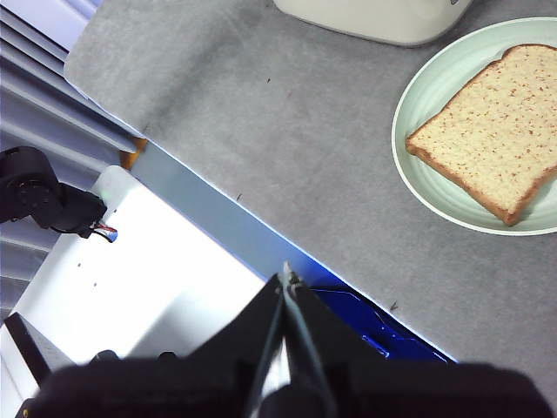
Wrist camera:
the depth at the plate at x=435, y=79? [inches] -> about 14.9 in
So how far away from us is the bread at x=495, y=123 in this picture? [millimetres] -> about 335 mm
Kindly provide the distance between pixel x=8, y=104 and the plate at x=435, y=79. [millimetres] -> about 1379 mm
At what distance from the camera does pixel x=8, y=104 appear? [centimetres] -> about 126.4 cm
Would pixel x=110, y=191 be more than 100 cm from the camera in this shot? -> no
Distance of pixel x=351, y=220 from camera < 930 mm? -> yes
